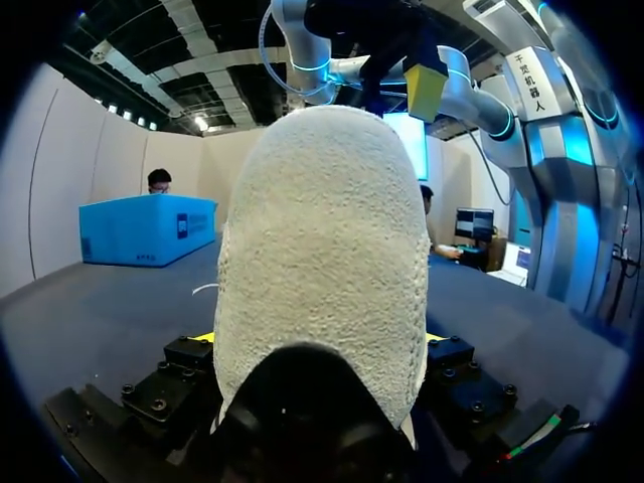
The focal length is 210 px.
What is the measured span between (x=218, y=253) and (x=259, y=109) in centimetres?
566.0

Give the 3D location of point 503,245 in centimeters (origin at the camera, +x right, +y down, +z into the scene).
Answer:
(243.6, -2.0, 204.4)

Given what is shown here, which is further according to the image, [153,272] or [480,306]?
[153,272]

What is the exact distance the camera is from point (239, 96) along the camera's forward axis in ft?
12.45

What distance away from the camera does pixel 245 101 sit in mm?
4086

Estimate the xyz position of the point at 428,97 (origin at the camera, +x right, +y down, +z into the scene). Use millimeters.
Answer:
(70, -96, 99)

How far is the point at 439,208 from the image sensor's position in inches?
89.29

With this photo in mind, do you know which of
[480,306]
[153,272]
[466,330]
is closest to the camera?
[466,330]

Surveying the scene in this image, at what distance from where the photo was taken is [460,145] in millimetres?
2690

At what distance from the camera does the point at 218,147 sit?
2.25 metres

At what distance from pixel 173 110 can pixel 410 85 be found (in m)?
6.29

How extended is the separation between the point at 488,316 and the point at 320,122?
25.5 cm

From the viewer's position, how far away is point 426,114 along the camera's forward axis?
108mm

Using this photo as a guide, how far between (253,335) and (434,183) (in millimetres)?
2663

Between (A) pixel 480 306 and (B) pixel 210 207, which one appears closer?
(A) pixel 480 306

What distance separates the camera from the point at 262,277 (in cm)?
5.5

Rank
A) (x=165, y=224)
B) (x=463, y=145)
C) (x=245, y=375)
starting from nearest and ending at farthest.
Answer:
(x=245, y=375), (x=165, y=224), (x=463, y=145)

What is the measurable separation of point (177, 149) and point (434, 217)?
10.637 feet

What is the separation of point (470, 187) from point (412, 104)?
3229 millimetres

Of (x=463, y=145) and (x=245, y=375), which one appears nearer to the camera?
(x=245, y=375)

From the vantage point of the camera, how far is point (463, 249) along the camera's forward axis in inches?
77.76

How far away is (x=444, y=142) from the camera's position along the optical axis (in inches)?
85.65

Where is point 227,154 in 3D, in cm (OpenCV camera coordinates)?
(-113.2, -113.0, 226.6)
